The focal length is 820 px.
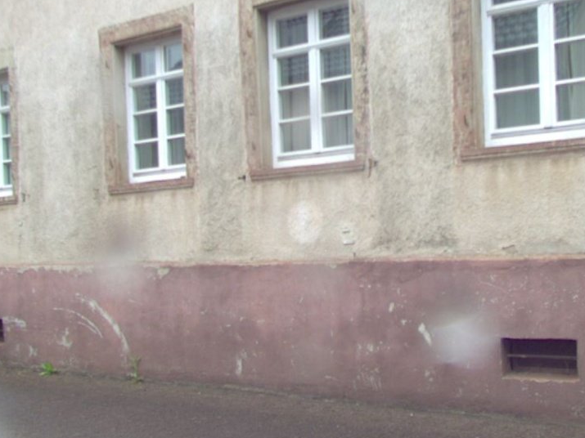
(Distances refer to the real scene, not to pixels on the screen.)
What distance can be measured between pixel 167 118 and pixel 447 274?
366cm

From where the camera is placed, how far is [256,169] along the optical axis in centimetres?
756

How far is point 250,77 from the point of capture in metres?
7.63

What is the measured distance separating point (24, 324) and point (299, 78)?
4.33 meters

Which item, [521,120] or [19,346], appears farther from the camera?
[19,346]

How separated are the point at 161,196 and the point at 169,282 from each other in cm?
86

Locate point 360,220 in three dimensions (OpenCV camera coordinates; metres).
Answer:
(0.58, 0.01, 6.92)

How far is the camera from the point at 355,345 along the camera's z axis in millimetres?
6841

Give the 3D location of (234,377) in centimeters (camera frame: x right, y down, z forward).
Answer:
(-54, 146, 769)

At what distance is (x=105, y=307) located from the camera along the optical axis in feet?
28.6

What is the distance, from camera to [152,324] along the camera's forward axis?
8311 mm

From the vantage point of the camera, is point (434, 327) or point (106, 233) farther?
point (106, 233)

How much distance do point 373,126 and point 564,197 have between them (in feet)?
5.60

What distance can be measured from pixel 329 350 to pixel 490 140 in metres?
2.19

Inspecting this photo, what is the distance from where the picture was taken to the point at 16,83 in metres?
9.79

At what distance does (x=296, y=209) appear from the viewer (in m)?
7.32

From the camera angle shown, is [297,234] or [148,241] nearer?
[297,234]

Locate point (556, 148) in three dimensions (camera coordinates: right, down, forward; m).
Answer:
(1.92, -0.50, 5.90)

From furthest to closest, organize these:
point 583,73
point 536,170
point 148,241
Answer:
point 148,241
point 583,73
point 536,170

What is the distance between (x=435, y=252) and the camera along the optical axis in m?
6.48

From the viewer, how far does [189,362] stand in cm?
805

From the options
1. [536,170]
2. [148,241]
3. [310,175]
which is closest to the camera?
[536,170]

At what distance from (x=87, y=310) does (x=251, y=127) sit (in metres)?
2.87
